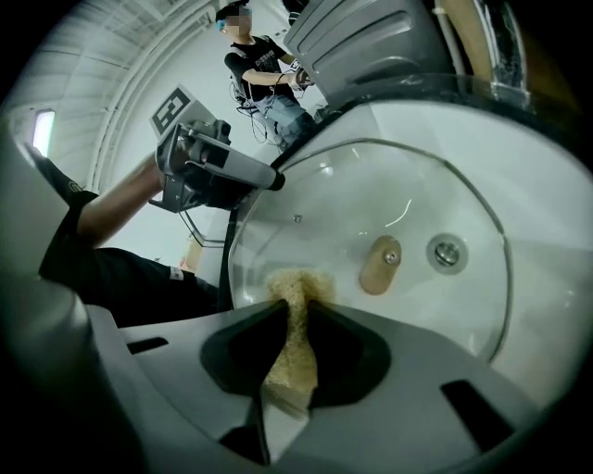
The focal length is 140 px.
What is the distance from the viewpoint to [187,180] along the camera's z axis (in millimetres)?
130

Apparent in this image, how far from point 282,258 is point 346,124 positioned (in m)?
0.256

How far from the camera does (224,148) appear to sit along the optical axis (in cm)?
11.0

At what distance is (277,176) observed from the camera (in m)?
0.143

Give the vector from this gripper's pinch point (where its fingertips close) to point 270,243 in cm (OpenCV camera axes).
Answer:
(-3.8, -3.9, 11.8)

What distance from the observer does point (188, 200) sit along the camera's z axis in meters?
0.144

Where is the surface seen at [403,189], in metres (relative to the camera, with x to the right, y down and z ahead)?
(0.175, -0.075, 0.196)

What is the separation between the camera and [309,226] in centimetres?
23.8

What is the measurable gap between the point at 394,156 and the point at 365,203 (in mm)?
110

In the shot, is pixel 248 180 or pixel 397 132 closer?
pixel 248 180

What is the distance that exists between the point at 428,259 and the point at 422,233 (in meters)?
0.039

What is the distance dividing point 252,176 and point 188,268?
8.262 ft

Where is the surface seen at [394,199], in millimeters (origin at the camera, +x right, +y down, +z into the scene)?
(156, -57, 200)

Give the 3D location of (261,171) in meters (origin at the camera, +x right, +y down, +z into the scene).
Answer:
(-0.036, -0.062, 0.131)

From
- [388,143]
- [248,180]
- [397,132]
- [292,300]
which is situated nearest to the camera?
[292,300]

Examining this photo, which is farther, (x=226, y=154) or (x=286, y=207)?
(x=286, y=207)

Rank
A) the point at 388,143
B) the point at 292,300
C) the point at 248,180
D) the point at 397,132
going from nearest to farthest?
1. the point at 292,300
2. the point at 248,180
3. the point at 397,132
4. the point at 388,143

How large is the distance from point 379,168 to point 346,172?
0.061m

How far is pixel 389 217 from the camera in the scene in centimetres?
19.7

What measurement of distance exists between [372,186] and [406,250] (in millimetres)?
117

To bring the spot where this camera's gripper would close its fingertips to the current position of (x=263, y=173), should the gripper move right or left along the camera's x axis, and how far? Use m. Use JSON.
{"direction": "left", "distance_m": 0.028}

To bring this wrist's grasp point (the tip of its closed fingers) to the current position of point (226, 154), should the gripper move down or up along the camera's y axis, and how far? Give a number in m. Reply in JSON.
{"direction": "up", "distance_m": 0.127}

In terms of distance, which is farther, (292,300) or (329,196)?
(329,196)

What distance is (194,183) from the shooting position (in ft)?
0.453

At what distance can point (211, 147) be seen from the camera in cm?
10.6

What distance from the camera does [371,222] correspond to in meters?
0.207

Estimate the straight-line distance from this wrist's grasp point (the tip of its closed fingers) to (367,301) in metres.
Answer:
0.117
